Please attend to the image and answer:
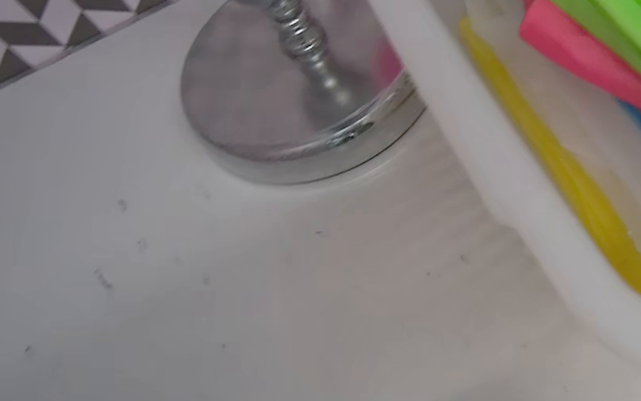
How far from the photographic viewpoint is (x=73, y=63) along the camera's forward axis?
0.412m

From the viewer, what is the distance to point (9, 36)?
42.2 cm

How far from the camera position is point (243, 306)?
271 millimetres

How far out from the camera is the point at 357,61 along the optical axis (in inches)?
11.19

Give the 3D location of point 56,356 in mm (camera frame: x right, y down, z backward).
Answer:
(-113, 66, -300)

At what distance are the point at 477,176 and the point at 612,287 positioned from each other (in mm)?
47

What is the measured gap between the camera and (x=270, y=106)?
0.293m

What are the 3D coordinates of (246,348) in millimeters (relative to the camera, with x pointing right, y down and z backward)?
(-28, 61, -261)

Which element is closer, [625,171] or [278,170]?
[625,171]

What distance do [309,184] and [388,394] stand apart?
0.110 metres

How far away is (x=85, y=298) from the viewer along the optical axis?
31.0 centimetres

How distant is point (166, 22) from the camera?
40.0cm

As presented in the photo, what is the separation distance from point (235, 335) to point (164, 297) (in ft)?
0.147

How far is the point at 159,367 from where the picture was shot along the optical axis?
274 mm

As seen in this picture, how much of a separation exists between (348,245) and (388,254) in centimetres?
2.1

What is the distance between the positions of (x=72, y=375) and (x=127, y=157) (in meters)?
0.112

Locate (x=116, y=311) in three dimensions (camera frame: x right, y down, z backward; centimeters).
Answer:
(-8.9, 4.8, -29.8)

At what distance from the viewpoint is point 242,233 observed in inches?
11.44

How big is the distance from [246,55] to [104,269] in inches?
4.86
